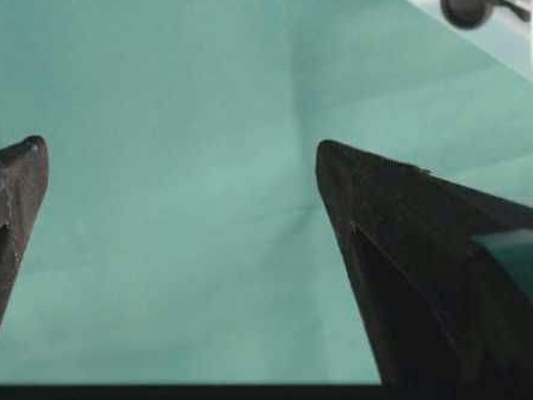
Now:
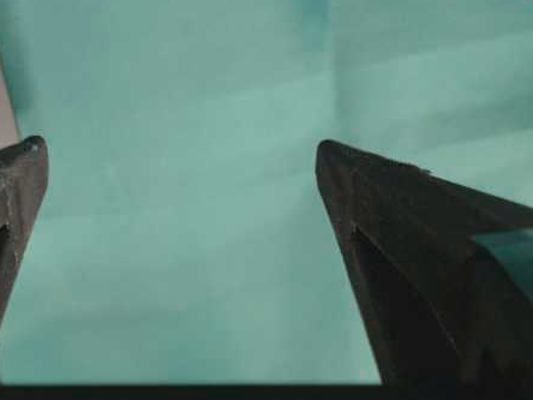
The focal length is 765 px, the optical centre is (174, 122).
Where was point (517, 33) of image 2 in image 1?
[475, 70]
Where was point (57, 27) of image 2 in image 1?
[18, 87]
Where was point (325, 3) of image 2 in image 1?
[283, 51]
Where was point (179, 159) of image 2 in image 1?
[148, 210]
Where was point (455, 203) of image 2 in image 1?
on the gripper
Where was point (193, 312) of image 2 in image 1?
[172, 360]
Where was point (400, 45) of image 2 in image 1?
[359, 88]
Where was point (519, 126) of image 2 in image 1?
[484, 161]
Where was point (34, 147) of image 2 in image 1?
on the gripper
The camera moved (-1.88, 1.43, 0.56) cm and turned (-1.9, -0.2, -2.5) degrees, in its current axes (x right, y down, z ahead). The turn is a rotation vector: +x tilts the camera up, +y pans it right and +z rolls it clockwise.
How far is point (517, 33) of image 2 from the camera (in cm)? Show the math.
In image 1: (475, 70)
Lens distortion: small
With the camera's turn undone = (475, 70) rotated by (1.9, 0.2, 2.5) degrees = (481, 58)
Disparity in x = 481 - 517 = -36 px
Pixels from centre = 481 - 174 = 307 px
Depth = (focal length * move right - pixels from centre * move ahead) / disparity = (765 * (-1.88) - 307 * 0.56) / (-36) = (-1438.2 - 171.92) / (-36) = -1610.12 / (-36) = 44.7 cm
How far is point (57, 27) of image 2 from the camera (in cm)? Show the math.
In image 1: (18, 87)
Lens distortion: small
With the camera's turn undone = (18, 87) rotated by (1.9, 0.2, 2.5) degrees = (23, 55)
Disparity in x = 23 - 57 = -34 px
Pixels from centre = 23 - 174 = -151 px
Depth = (focal length * move right - pixels from centre * move ahead) / disparity = (765 * (-1.88) - (-151) * 0.56) / (-34) = (-1438.2 - (-84.56)) / (-34) = -1353.64 / (-34) = 39.8 cm
